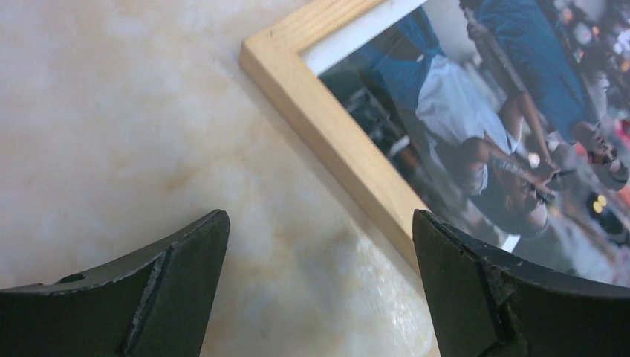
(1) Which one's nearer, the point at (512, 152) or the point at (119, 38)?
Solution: That's the point at (119, 38).
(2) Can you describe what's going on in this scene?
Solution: Two dark gripper fingers reach in from the bottom of the view over a pale, glossy surface. A photograph of several people in a light wooden frame lies at an angle on the right, partly behind one of the fingers.
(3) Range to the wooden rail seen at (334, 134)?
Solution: Somewhere near 6.5 inches.
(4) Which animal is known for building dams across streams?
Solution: The beaver
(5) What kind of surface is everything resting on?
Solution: A pale, mottled, shiny surface
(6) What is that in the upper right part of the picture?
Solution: It is a picture of people in a light wooden frame.
